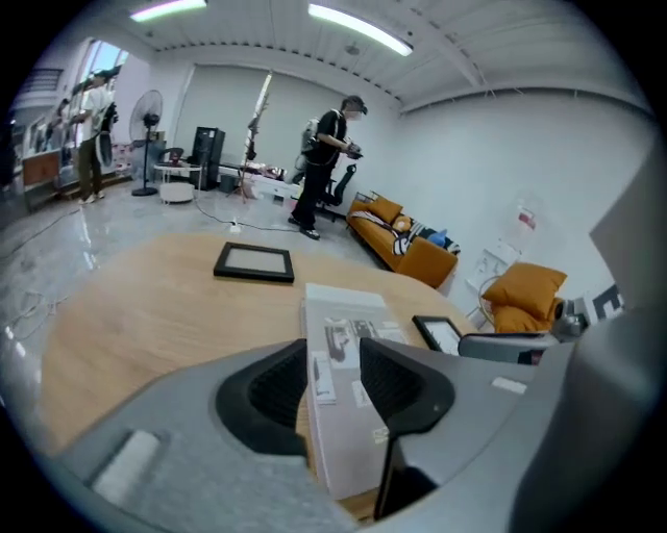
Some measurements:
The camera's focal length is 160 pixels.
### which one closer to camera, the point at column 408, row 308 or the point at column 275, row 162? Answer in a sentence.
From the camera's viewpoint, the closer of the point at column 408, row 308 and the point at column 275, row 162 is the point at column 408, row 308.

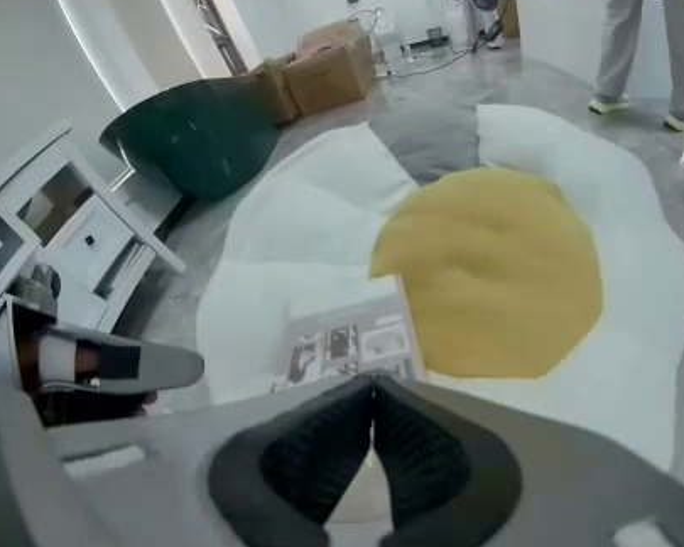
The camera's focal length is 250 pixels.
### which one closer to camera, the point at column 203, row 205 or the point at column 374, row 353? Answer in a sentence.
From the camera's viewpoint, the closer of the point at column 203, row 205 and the point at column 374, row 353 is the point at column 374, row 353.

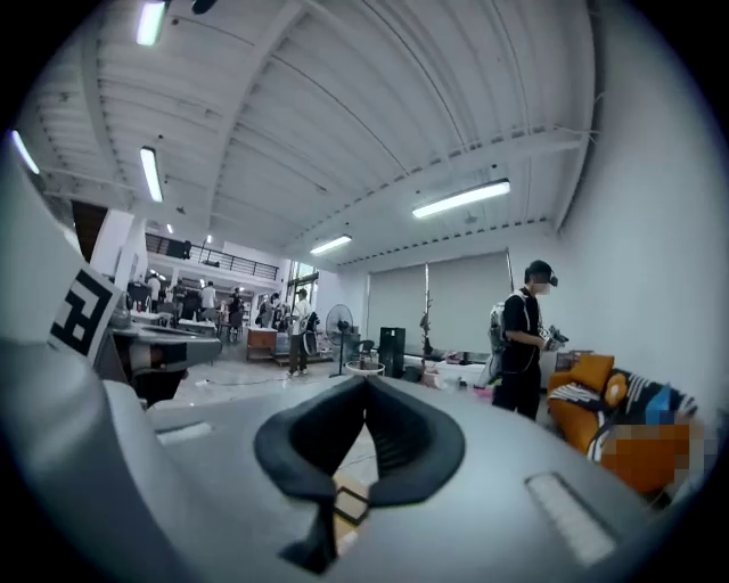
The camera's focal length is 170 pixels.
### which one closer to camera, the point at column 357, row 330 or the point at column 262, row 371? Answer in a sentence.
From the camera's viewpoint, the closer of the point at column 357, row 330 and the point at column 262, row 371 is the point at column 262, row 371.

